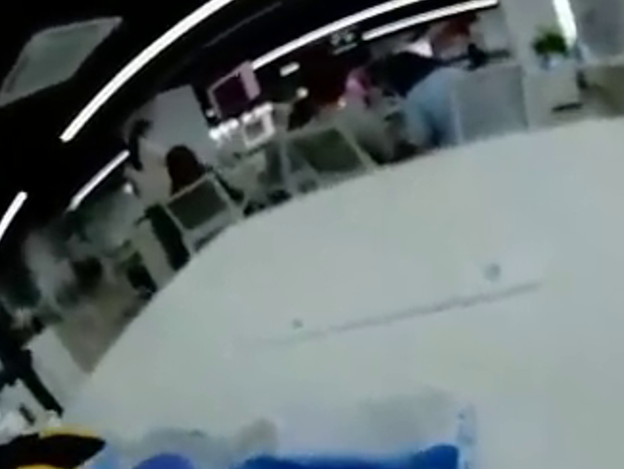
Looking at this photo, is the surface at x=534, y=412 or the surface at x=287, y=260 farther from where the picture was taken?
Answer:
I think the surface at x=287, y=260.
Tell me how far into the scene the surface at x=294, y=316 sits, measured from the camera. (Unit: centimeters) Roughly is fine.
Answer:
About 43 cm.
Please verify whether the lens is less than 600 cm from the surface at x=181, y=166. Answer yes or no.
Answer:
Yes.
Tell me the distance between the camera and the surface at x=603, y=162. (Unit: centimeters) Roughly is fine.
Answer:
The camera is 46 cm from the surface at x=603, y=162.
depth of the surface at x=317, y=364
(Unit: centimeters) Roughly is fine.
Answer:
About 33 cm.
